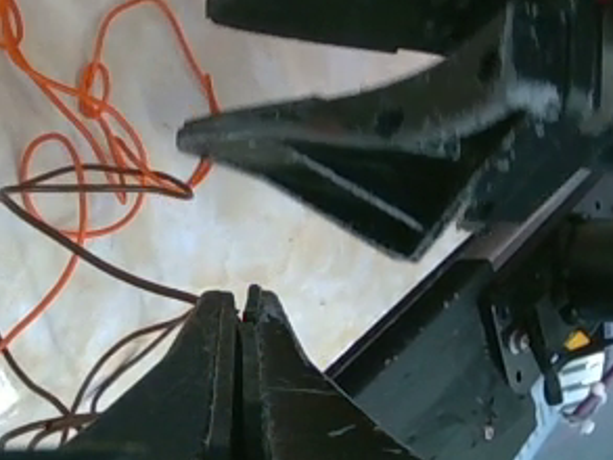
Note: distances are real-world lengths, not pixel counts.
Query: How far is pixel (582, 9) away from pixel (214, 360)?
Result: 0.111 m.
Query: How much greater is the camera distance to pixel (203, 239) than to pixel (511, 34)?
Result: 0.130 m.
Query: What distance separates pixel (551, 80) from the camera?
Result: 0.166 m.
Query: How much extra depth does pixel (7, 266) have over pixel (582, 9)?
Result: 0.066 m.
Query: Looking at this photo, what's the depth of pixel (214, 360)?
Result: 0.106 m.
Query: distance camera pixel (436, 19)
Result: 0.256 m.
